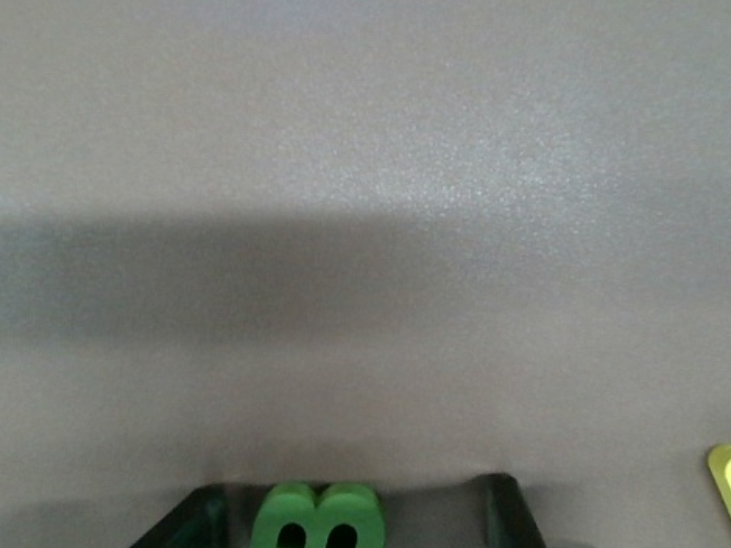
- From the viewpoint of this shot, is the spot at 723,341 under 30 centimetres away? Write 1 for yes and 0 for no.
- 1
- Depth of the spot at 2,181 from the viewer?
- That's 14.1 centimetres.
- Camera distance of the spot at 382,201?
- Roughly 14.2 centimetres from the viewpoint.
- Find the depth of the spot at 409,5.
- 14.0 centimetres.
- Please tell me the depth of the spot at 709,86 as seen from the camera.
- It's about 14.2 centimetres away.
